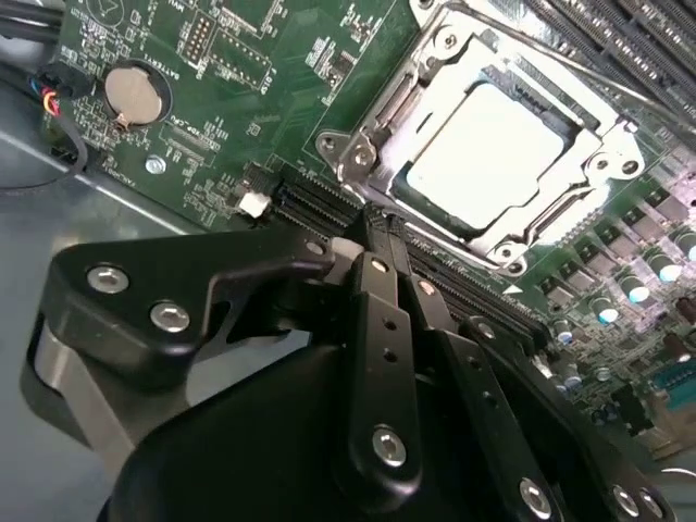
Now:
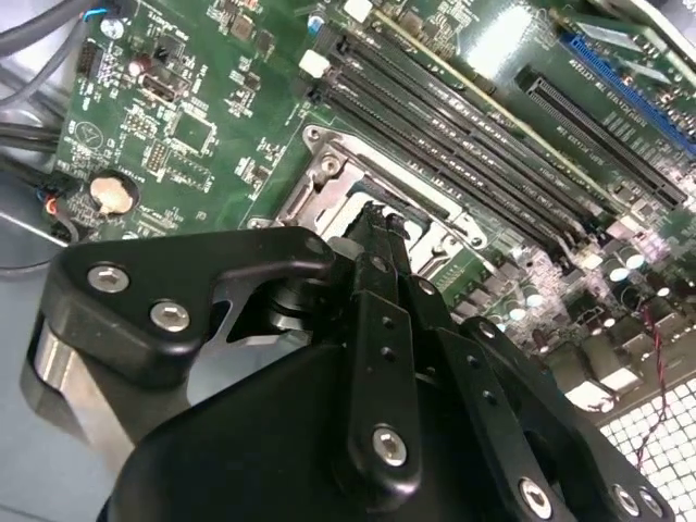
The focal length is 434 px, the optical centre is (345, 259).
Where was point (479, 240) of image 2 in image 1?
[633, 165]
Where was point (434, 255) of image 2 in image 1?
[570, 186]
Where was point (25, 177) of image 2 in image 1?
[19, 84]
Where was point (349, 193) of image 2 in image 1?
[469, 87]
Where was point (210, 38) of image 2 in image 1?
out of view
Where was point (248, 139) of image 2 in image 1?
[329, 8]
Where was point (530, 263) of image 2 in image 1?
[694, 202]
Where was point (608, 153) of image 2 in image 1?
out of view
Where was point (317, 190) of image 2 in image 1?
[423, 84]
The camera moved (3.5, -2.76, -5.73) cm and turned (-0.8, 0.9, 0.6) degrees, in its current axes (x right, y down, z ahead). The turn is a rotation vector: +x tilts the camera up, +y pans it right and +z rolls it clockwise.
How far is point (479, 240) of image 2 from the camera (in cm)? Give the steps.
Same point in image 1: (633, 165)
Lens distortion: small
With the camera's turn undone = (633, 165) rotated by (0.8, -0.9, -0.6) degrees = (623, 157)
Disparity in x = 623 - 479 = 144 px
Pixels from centre = 623 - 345 = 278 px
Depth = (focal length × move right - pixels from centre × move ahead) / disparity = (434 × 3.5 - 278 × (-5.73)) / 144 = (1519 - (-1592.94)) / 144 = 3111.94 / 144 = 21.6 cm
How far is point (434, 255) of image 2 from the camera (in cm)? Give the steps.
Same point in image 1: (570, 186)
Lens distortion: small
With the camera's turn undone = (570, 186) rotated by (0.8, -0.9, -0.6) degrees = (561, 178)
Disparity in x = 561 - 434 = 127 px
Pixels from centre = 561 - 345 = 216 px
Depth = (focal length × move right - pixels from centre × move ahead) / disparity = (434 × 3.5 - 216 × (-5.73)) / 127 = (1519 - (-1237.68)) / 127 = 2756.68 / 127 = 21.7 cm
